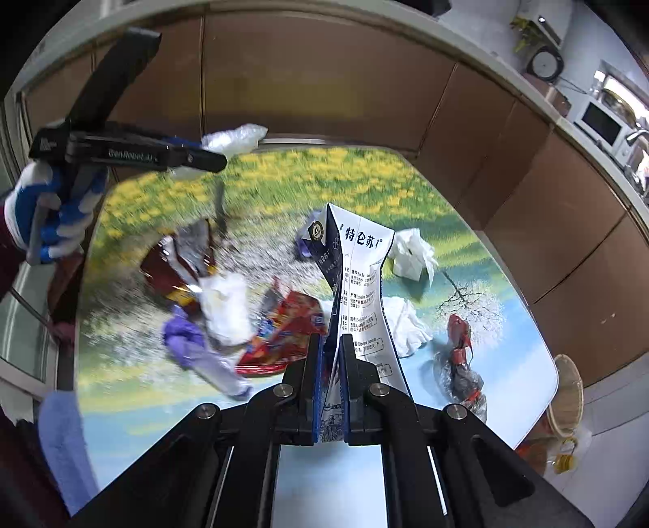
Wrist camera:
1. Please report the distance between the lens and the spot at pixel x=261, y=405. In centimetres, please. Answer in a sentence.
Measured from the camera, the spot at pixel x=261, y=405 is 6.8 centimetres away.
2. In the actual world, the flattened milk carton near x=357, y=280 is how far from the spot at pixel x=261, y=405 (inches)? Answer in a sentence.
The estimated distance from the spot at pixel x=261, y=405 to the flattened milk carton near x=357, y=280 is 3.2 inches.
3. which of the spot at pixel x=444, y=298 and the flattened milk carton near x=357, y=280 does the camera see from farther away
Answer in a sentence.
Looking at the spot at pixel x=444, y=298 and the flattened milk carton near x=357, y=280, the one further back is the spot at pixel x=444, y=298.
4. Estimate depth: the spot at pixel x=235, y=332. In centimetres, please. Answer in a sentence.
From the lens, the spot at pixel x=235, y=332 is about 20.2 centimetres away.
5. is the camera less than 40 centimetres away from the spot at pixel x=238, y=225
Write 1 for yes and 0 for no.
1
